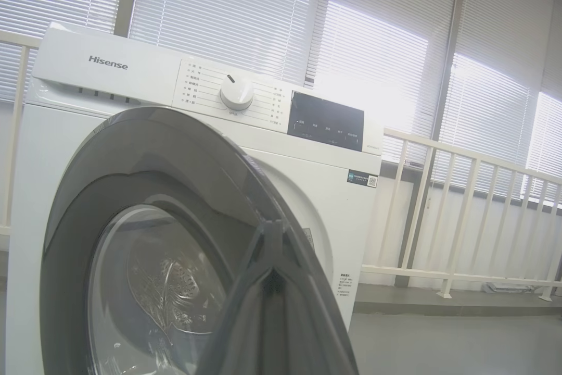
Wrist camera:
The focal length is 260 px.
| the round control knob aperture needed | 2.0 inches. |
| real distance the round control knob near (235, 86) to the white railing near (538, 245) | 84.3 inches. |
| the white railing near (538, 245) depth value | 61.2 inches. |
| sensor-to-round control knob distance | 15.7 inches. |
